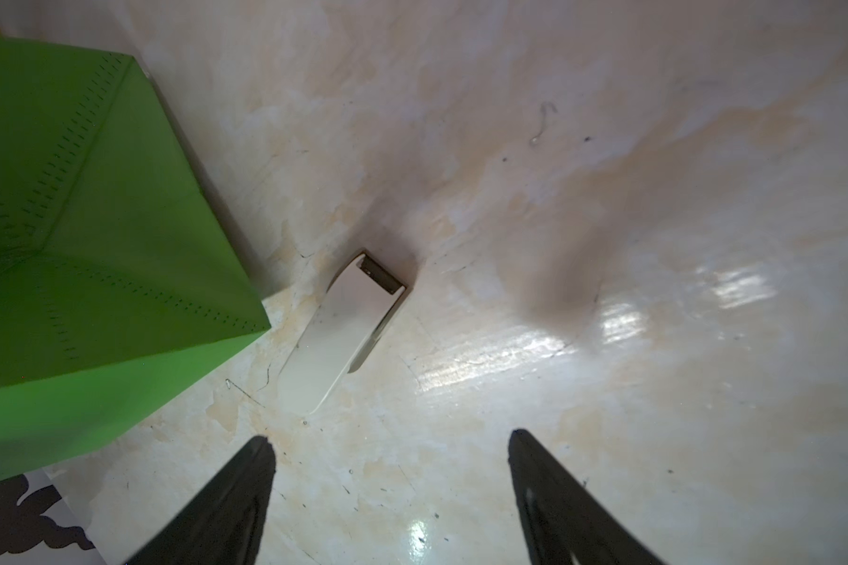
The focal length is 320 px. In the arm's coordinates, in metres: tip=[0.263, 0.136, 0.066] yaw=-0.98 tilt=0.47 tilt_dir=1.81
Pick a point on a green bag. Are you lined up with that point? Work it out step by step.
Green bag: pixel (104, 301)
Spot straight below the gripper: (448, 355)
Error right in the picture ≈ -0.116 m
Error up in the picture ≈ 0.031 m
Picture right, in the arm's axes = (cos(yaw), sin(yaw)) = (cos(-0.98), sin(-0.98)) = (0.557, -0.830)
Picture up, in the arm's axes = (-sin(yaw), cos(yaw)) = (0.830, 0.557)
Move = error right · picture right + error up · picture up = -0.116 · (0.557, -0.830) + 0.031 · (0.830, 0.557) = (-0.039, 0.114) m
Goal = tip + move = (0.263, 0.136) + (-0.039, 0.114) = (0.224, 0.250) m
Distance to move = √((-0.039)² + 0.114²) = 0.120 m
Lined up (within 0.02 m)? 0.120 ≥ 0.02, so no
